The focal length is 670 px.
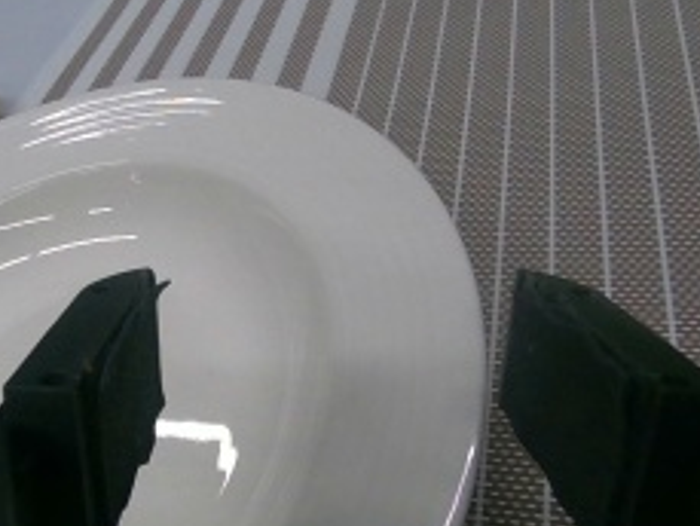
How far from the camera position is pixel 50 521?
0.07 metres

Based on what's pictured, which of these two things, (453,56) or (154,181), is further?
(453,56)

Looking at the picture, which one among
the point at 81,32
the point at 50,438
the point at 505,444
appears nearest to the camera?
the point at 50,438

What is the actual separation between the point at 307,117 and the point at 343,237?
42mm

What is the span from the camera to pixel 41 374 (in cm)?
6.8

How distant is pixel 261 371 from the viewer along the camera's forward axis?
15.3 centimetres

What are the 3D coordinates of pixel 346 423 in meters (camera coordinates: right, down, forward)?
(-0.001, 0.030, 0.123)

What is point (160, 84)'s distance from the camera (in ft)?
0.64

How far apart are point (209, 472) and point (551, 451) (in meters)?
0.08

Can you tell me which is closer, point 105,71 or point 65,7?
point 105,71

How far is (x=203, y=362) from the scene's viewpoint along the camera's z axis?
0.16m

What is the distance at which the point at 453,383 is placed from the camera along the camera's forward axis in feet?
0.39

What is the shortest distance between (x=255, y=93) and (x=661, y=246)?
113 millimetres

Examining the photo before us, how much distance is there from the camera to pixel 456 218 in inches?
7.66

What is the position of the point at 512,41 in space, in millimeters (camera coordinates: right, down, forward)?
(55, -76, 241)

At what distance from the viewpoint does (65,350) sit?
7.4 centimetres

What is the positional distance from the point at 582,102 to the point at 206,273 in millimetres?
128
